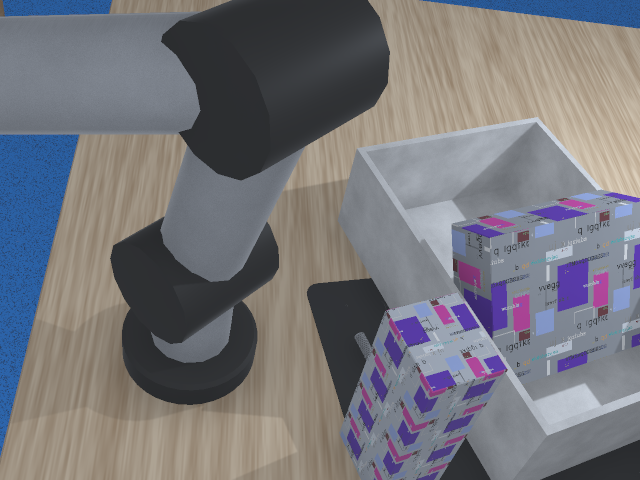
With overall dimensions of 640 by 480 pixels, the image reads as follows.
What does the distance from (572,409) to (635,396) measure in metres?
0.129

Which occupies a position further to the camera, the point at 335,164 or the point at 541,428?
the point at 335,164

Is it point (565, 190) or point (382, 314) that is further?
point (565, 190)

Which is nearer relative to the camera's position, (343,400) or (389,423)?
(389,423)

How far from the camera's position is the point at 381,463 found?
27.11 inches

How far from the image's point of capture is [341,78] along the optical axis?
479 mm

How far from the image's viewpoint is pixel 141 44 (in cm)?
48.2

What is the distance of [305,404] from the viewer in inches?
31.01

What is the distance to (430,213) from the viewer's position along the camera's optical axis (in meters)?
1.003

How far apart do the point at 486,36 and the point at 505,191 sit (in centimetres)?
39.5

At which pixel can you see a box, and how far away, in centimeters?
(420, 391), 59.5 centimeters

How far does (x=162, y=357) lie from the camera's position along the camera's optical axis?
756 millimetres

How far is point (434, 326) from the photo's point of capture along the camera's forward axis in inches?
24.42

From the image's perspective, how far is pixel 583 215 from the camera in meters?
0.784

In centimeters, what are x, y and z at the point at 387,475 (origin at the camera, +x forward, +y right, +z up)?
(68.2, 5.9, -20.7)

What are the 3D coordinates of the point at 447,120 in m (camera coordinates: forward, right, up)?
(1.152, 0.189, 0.177)

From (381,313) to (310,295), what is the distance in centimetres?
8.3

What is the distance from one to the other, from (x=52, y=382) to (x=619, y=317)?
23.33 inches
